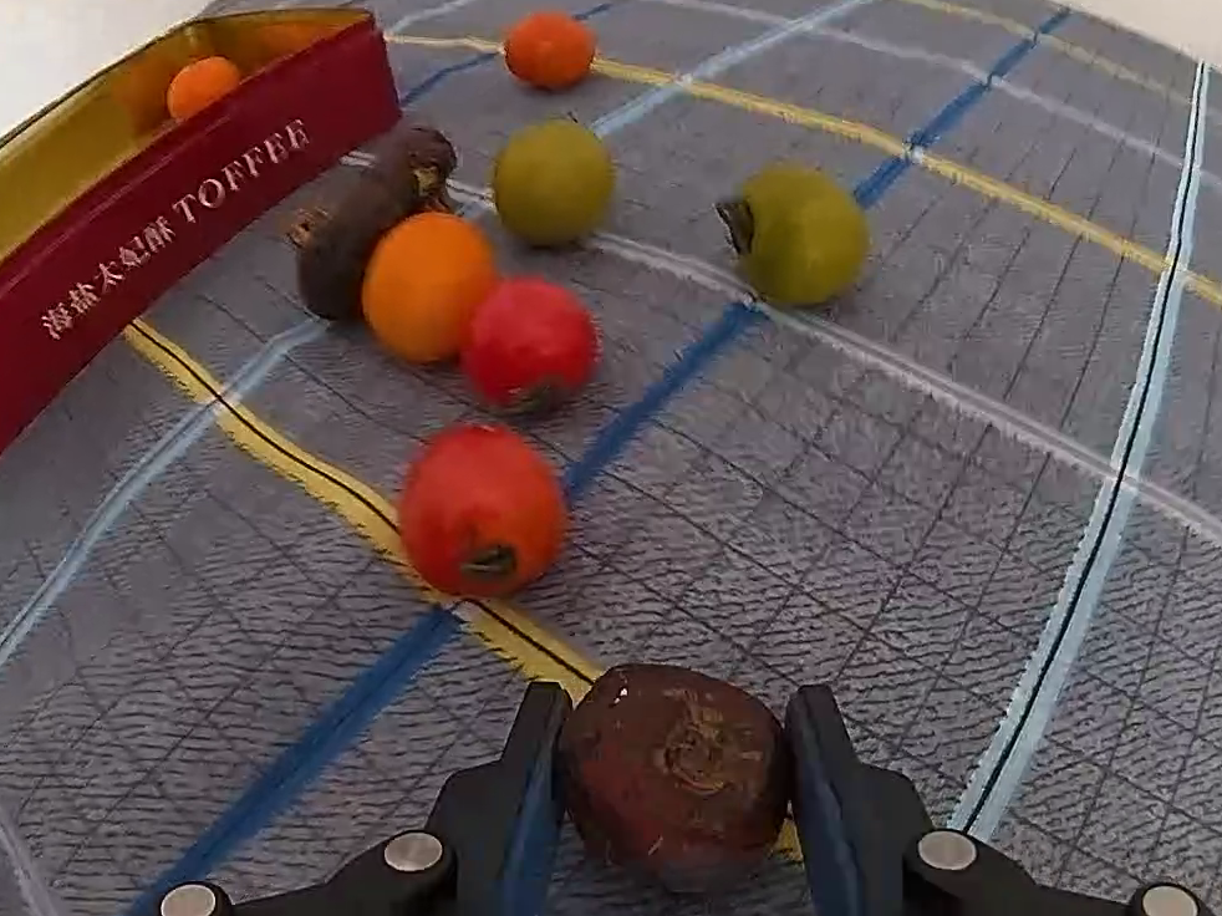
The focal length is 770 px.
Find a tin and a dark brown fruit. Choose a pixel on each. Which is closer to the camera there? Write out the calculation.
Tin: pixel (100, 213), depth ≈ 18.0 cm
Dark brown fruit: pixel (672, 772), depth ≈ 10.0 cm
Compare the depths: 10.0 < 18.0
Closer to the camera: dark brown fruit
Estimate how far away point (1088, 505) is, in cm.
15.7
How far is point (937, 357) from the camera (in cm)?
18.5
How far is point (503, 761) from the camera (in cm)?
9.2
